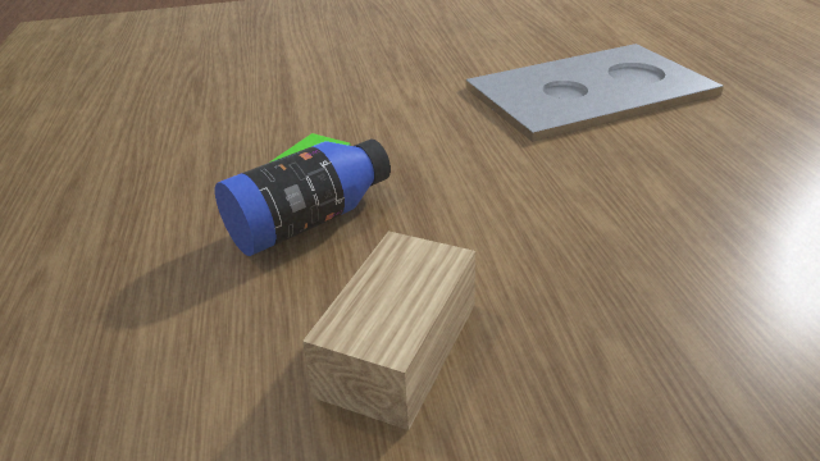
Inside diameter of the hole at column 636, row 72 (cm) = 5 cm
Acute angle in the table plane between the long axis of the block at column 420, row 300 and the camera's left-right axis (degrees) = 66 degrees
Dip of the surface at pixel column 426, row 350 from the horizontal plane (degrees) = 89 degrees
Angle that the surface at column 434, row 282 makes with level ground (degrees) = 0 degrees
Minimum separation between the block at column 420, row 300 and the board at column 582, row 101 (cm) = 20 cm
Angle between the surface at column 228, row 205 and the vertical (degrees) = 0 degrees
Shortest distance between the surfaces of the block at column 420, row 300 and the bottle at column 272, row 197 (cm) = 6 cm
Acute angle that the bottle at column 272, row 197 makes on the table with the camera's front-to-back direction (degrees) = 53 degrees
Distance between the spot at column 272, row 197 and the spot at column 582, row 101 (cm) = 29 cm
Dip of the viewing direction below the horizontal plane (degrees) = 36 degrees
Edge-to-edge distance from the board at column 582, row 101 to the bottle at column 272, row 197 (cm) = 13 cm
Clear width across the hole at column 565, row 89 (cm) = 4 cm
